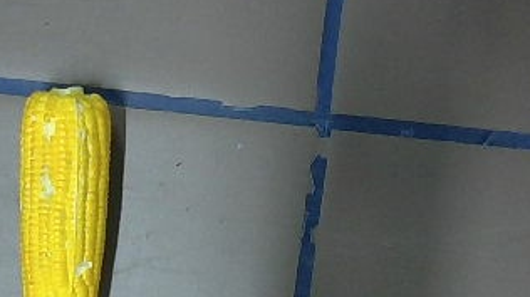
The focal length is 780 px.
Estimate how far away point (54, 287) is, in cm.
46.4
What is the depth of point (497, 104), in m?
0.477
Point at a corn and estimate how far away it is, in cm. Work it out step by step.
Position in the image: (64, 121)
Endpoints: (20, 237), (104, 240)
Size in pixels = √((104 - 20)² + (240 - 237)²) = 84 px
Real size ≈ 4.9 cm
Depth = focal length · real size / size in pixels = 780 · 4.9 / 84 = 45.5 cm
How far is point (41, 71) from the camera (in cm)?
47.8
